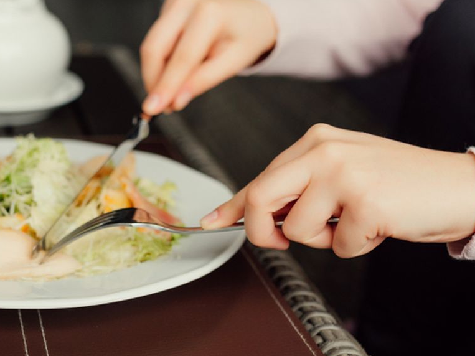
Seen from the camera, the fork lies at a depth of 68.9 cm.
